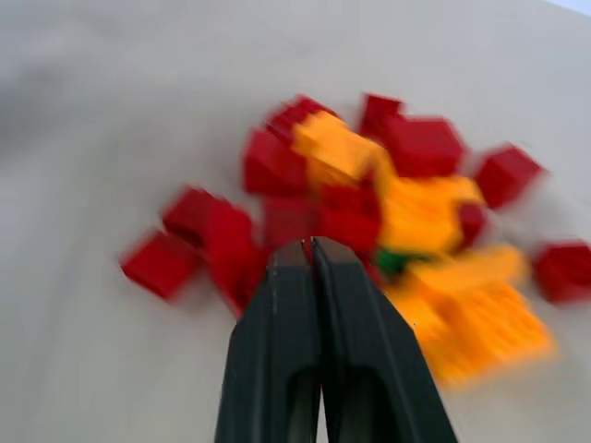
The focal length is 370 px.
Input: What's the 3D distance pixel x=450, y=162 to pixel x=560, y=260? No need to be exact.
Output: 8 centimetres
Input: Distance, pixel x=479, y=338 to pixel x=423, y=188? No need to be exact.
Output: 8 centimetres
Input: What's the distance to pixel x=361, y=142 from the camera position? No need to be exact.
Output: 22 centimetres
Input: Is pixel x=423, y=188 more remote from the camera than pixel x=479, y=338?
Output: yep
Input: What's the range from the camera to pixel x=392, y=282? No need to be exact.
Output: 19 centimetres
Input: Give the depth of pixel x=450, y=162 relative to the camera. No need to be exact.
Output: 19 centimetres
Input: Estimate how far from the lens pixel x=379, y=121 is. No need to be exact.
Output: 25 centimetres
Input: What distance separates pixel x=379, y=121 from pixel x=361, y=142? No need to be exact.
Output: 5 centimetres
